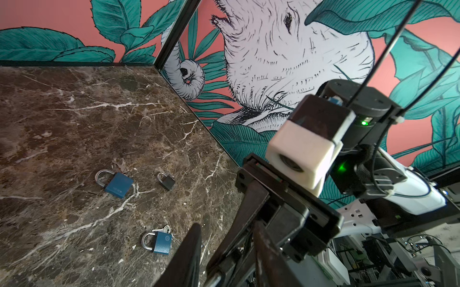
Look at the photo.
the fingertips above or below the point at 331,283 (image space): above
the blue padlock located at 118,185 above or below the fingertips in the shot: above
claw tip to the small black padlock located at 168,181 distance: 38 cm
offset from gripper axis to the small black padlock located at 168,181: 15 cm to the left, then 21 cm down
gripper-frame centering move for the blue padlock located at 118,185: 23 cm to the left, then 16 cm down
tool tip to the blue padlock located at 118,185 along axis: 21 cm
